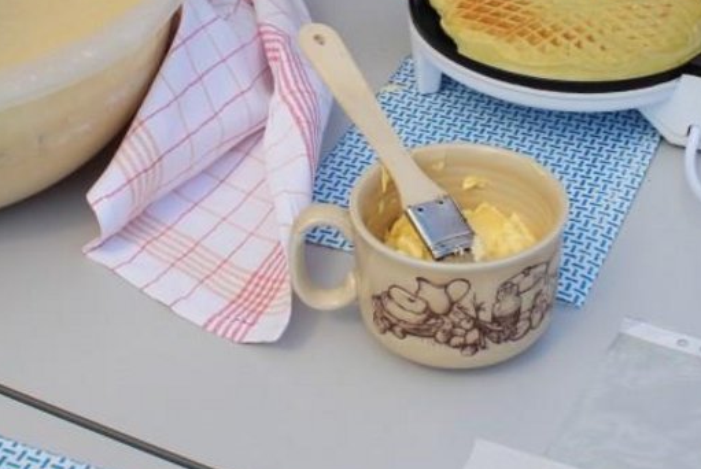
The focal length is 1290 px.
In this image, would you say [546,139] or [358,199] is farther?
[546,139]

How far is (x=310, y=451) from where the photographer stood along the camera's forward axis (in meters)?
0.69

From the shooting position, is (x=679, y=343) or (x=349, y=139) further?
(x=349, y=139)

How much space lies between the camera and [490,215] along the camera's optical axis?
762mm

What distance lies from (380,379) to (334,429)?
0.05m

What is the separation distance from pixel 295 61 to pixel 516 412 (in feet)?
1.01

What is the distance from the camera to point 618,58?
2.94 ft

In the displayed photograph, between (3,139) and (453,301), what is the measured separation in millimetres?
280

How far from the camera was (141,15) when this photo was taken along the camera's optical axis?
30.8 inches

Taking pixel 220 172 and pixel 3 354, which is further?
pixel 220 172

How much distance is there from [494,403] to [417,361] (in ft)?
0.16

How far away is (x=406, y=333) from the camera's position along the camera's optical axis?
2.33 ft

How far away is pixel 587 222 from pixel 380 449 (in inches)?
9.0

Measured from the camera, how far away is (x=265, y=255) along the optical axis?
0.82 metres

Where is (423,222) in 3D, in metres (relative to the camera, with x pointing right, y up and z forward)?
(0.04, 0.01, 0.72)

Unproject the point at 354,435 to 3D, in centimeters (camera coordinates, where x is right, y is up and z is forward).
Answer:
(0, -11, 70)

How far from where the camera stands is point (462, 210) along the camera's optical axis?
77cm

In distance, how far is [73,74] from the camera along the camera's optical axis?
2.45 ft

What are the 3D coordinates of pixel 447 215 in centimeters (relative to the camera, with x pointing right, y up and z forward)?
(5, 1, 73)

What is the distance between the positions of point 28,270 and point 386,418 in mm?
253

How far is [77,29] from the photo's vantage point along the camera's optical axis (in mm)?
852
